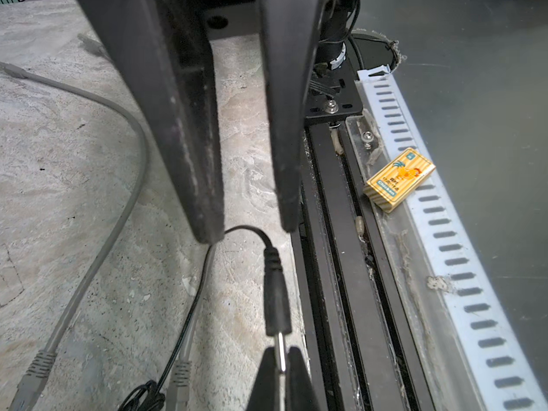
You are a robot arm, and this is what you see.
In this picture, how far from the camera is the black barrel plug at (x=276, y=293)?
Approximately 3.6 inches.
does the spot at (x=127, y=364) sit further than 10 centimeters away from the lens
yes
